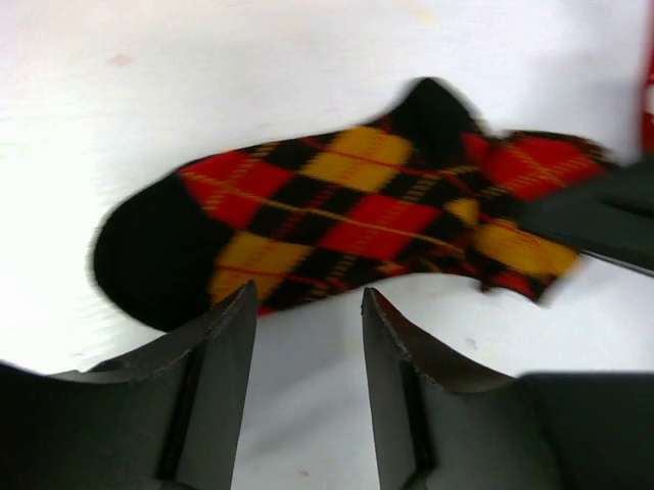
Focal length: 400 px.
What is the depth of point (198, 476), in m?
0.085
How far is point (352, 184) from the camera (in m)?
0.194
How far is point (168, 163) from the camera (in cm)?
16.8
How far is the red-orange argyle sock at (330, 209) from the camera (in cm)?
18.6
